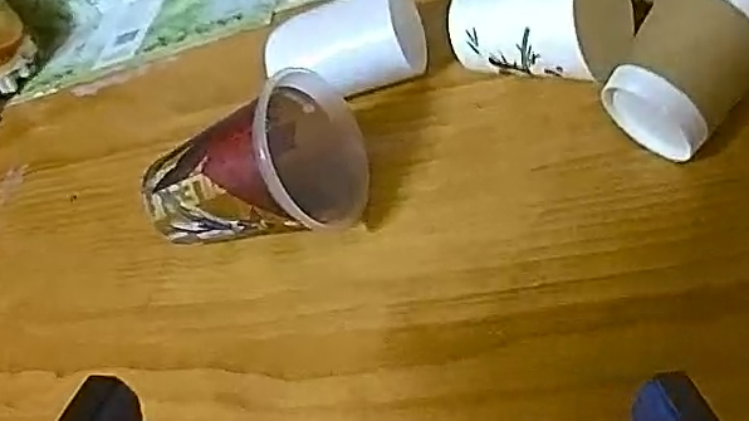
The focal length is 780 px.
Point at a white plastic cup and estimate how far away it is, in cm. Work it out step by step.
Pixel: (367, 42)
Edges: (329, 3), (359, 94)
Size in pixels = sqrt((359 - 329)**2 + (94 - 3)**2) = 96 px
True size ~ 5.8 cm
Depth = focal length * true size / size in pixels = 780 * 5.8 / 96 = 47.1 cm
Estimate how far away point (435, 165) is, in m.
0.42
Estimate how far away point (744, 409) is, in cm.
26.9
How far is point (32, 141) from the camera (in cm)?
65.9
